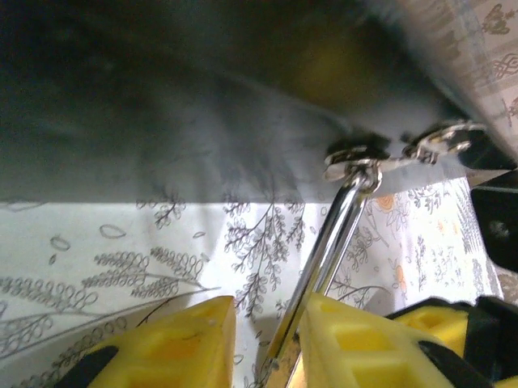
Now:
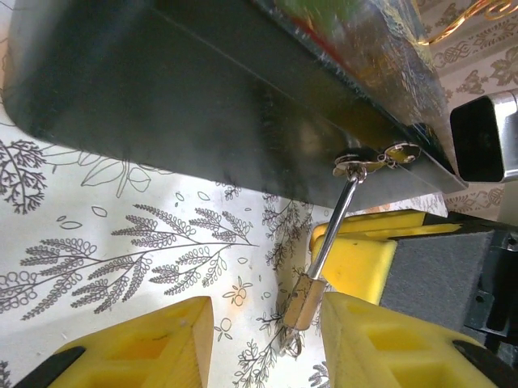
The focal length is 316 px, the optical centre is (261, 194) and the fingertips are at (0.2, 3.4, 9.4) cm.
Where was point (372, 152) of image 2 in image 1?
[395, 144]
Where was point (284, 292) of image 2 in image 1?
[265, 344]
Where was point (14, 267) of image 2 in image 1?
out of view
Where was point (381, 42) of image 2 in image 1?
out of view
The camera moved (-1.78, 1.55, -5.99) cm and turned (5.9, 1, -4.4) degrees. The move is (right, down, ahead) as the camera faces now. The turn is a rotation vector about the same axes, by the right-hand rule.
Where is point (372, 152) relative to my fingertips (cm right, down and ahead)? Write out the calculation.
Match in image 1: (395, 144)
Lens distortion: small
With the camera's turn undone = (395, 144) rotated by (-5.9, -1, 4.4) degrees = (389, 187)
Disparity in y = 187 - 152 = 35 px
Pixels from centre = 187 - 194 = -7 px
Depth = (focal length * move down - pixels from centre * move ahead) / disparity = (316 * 1.55 - (-7) * (-5.99)) / 35 = (489.8 - 41.93) / 35 = 447.87 / 35 = 12.8 cm
Right of the camera = (x - centre x) * depth / focal length = (372 - 261) * 12.8 / 316 = 4.5 cm
Down from the camera = (y - centre y) * depth / focal length = (152 - 194) * 12.8 / 316 = -1.7 cm
Offset = (right, down, depth) - fingertips = (4.5, -1.7, 12.8) - (0.2, 3.4, 9.4) = (4.3, -5.1, 3.4) cm
Between the fingers? no
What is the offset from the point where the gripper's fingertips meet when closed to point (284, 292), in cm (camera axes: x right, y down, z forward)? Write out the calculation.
Match in image 1: (265, 344)
Lens distortion: small
With the camera's turn undone = (265, 344) rotated by (-5.9, -1, 4.4) degrees = (246, 386)
Disparity in y = 386 - 292 = 94 px
Pixels from centre = 386 - 194 = 192 px
Depth = (focal length * move down - pixels from centre * move ahead) / disparity = (316 * 1.55 - 192 * (-5.99)) / 94 = (489.8 - (-1150.08)) / 94 = 1639.88 / 94 = 17.4 cm
Right of the camera = (x - centre x) * depth / focal length = (284 - 261) * 17.4 / 316 = 1.3 cm
Down from the camera = (y - centre y) * depth / focal length = (292 - 194) * 17.4 / 316 = 5.4 cm
Offset = (right, down, depth) - fingertips = (1.3, 5.4, 17.4) - (0.2, 3.4, 9.4) = (1.1, 2.0, 8.0) cm
Between the fingers? no
